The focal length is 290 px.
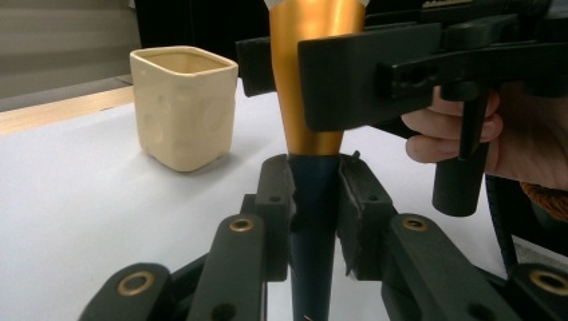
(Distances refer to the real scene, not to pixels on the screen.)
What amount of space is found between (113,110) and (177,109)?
7.61 inches

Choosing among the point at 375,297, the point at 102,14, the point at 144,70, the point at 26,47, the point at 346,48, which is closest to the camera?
the point at 346,48

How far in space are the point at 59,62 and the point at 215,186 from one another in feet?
4.699

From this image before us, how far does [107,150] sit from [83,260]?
0.148 metres

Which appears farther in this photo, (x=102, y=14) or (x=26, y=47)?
(x=102, y=14)

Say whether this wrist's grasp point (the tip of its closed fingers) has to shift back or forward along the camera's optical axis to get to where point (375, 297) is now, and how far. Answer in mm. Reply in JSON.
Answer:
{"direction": "forward", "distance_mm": 109}

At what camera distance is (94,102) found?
1.468 ft

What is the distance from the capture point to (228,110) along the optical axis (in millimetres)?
308

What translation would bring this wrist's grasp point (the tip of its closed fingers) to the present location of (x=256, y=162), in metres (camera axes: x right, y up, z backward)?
(-0.043, 0.006, -0.237)

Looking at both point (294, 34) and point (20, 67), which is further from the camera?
point (20, 67)

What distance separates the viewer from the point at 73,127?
34.2cm

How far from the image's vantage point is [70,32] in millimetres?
1271

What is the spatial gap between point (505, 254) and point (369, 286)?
6.15 inches

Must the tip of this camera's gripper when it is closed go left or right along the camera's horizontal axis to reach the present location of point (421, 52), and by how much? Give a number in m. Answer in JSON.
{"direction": "right", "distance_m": 0.028}

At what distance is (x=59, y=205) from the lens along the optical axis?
0.798 ft

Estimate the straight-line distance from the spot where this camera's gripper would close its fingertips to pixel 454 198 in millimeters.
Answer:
125

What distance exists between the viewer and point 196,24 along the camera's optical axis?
3.796 feet

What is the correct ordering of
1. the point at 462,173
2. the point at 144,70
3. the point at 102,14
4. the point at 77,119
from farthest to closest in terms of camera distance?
the point at 102,14
the point at 77,119
the point at 144,70
the point at 462,173

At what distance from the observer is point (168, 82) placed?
0.824ft

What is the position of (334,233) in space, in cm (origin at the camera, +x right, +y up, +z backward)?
(1.5, -2.2, -9.0)

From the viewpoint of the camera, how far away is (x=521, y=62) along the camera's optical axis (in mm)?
78

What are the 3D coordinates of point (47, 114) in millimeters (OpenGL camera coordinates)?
(-321, 63, -391)

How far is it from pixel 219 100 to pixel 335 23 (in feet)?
0.747

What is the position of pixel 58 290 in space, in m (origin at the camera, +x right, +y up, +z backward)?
(-0.145, -0.084, -0.185)

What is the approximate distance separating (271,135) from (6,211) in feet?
0.931

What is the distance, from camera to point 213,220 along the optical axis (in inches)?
10.24
